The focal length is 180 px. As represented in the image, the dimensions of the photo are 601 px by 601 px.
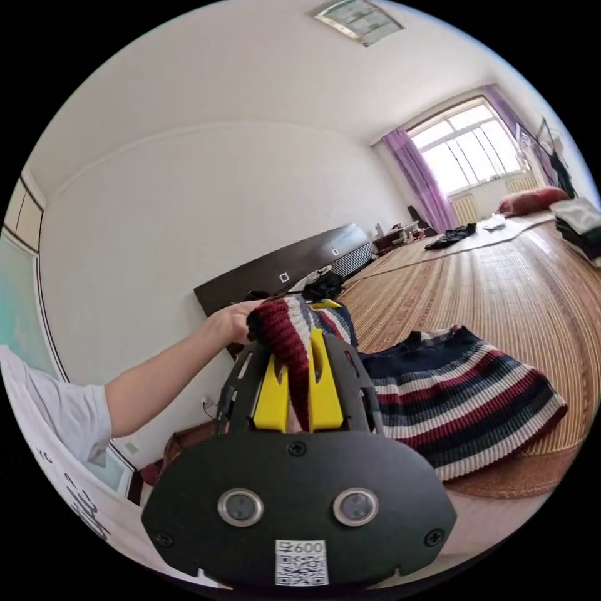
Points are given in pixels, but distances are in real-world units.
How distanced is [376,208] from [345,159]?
1.331m

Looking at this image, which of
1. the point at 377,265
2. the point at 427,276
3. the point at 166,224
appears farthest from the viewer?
the point at 377,265

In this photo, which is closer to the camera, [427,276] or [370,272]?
[427,276]

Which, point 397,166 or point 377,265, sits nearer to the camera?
point 377,265

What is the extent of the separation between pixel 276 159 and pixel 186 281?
7.536 feet

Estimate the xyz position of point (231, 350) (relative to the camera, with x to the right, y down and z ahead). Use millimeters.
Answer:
(-672, 424, 1668)

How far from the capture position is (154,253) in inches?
56.92

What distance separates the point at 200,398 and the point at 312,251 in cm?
222.9

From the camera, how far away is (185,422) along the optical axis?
57.92 inches

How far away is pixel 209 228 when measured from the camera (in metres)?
1.746

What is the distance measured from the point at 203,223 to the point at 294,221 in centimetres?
120.0

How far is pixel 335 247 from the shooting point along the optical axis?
2.508 m

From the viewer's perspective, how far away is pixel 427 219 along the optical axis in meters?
3.778

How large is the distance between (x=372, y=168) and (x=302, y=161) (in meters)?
2.380

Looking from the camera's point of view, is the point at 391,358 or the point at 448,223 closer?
the point at 391,358

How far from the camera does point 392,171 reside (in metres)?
3.803

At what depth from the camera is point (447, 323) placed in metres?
0.489

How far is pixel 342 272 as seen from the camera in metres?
2.461

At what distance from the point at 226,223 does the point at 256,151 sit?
145.0 centimetres

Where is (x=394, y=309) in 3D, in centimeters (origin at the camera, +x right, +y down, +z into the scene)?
(47.7, 0.7, 81.5)

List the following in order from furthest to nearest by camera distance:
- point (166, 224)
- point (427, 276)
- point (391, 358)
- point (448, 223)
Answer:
1. point (448, 223)
2. point (166, 224)
3. point (427, 276)
4. point (391, 358)

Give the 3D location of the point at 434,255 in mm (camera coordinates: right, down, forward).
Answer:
(1102, -433, 1169)

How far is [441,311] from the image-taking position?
1.876 ft
